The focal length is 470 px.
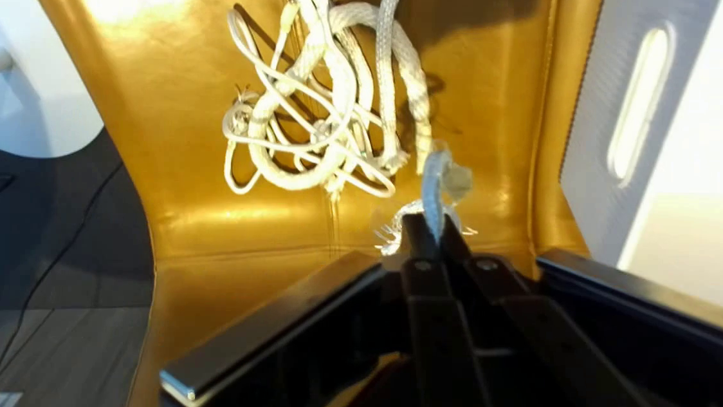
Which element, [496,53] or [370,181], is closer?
[496,53]

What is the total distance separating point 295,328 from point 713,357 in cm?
8.4

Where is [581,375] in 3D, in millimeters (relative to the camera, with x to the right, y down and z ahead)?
(37, 29, 81)

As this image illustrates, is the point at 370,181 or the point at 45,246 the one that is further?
the point at 45,246

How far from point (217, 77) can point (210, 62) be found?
16 mm

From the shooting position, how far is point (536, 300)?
106mm

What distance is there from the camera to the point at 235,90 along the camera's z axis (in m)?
0.460

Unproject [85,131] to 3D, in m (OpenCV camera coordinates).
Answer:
(-0.756, -0.197, 1.272)

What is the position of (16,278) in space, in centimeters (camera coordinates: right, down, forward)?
(-117.5, 25.5, 157.8)

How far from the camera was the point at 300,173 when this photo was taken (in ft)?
1.644

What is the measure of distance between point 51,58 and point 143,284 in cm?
74.4

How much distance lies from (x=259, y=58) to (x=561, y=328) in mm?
399

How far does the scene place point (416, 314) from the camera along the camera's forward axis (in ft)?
0.328

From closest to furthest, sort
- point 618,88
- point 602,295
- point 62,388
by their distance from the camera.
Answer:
1. point 602,295
2. point 618,88
3. point 62,388

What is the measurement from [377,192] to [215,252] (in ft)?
0.687

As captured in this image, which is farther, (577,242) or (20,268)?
(20,268)

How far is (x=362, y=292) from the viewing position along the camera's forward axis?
11.6 cm

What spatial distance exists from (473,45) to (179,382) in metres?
0.390

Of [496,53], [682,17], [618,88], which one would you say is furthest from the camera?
[496,53]

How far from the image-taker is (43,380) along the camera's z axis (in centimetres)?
140.5

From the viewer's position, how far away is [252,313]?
0.352 ft

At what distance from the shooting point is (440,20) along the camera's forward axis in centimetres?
40.4

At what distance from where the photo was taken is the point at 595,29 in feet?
1.229
